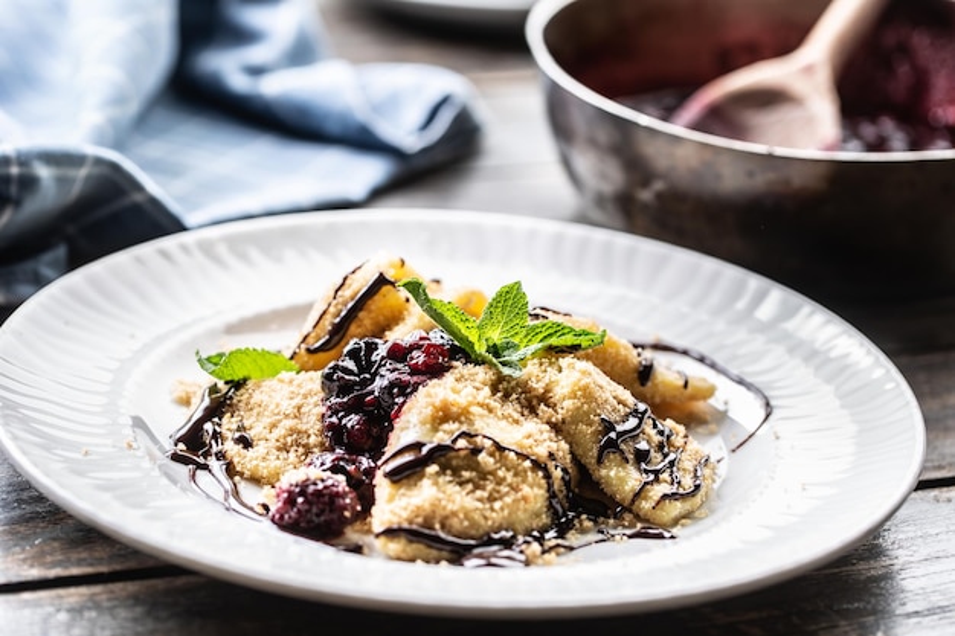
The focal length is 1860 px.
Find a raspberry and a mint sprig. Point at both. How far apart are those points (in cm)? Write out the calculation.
Raspberry: pixel (315, 507), depth ≈ 49.4 cm
Mint sprig: pixel (501, 328), depth ≈ 54.0 cm
Gap in the image plane ≈ 6.9 cm
Depth gap = 54.0 − 49.4 = 4.6 cm
Distance = √(gap in the image plane² + depth gap²) = √(6.9² + 4.6²) = 8.3 cm
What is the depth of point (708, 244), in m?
0.67
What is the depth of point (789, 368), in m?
0.60
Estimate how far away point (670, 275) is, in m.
0.64
